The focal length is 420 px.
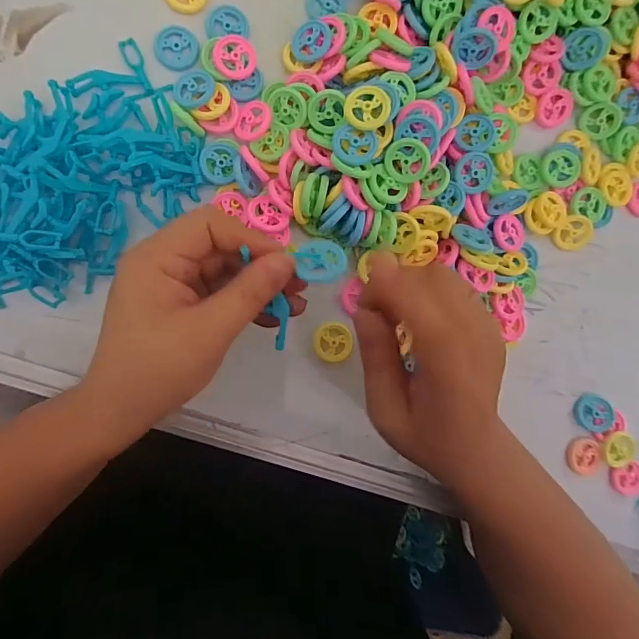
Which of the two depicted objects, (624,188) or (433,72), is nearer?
(433,72)

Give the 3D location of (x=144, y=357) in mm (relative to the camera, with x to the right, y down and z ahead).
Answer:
(-86, 17, 201)

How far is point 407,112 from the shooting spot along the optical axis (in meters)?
0.27

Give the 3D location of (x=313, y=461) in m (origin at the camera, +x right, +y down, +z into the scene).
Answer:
(-0.007, 0.102, 0.332)

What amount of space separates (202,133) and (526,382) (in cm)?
32.0

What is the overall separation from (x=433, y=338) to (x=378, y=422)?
2.93 inches

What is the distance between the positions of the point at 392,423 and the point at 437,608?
0.69 metres

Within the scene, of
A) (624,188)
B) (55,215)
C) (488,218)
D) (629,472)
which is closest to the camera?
(55,215)

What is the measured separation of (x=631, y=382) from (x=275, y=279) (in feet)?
1.16

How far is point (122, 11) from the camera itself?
25.0 centimetres

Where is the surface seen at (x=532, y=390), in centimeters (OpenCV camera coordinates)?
(17.1, 5.3, 36.9)

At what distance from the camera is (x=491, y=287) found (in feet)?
1.06

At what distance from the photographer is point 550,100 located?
331mm

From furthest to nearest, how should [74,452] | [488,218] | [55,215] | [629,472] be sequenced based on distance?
[629,472] > [488,218] > [55,215] > [74,452]

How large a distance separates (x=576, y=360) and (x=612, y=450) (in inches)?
3.07

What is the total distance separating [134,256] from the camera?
19.5 centimetres

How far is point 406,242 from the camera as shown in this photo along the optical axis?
0.30 m

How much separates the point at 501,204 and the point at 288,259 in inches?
7.58

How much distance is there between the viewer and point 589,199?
1.149ft

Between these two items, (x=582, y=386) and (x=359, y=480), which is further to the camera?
(x=582, y=386)

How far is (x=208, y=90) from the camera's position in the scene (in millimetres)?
267

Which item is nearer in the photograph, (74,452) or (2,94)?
(74,452)

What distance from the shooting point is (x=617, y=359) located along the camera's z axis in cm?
39.4
